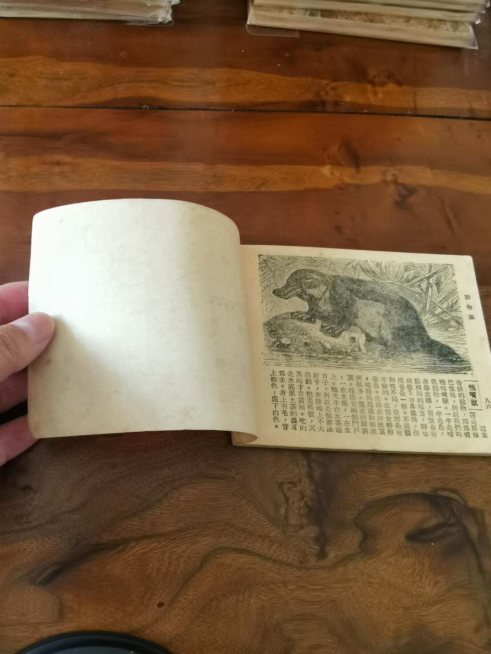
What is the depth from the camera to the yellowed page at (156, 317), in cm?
24.9
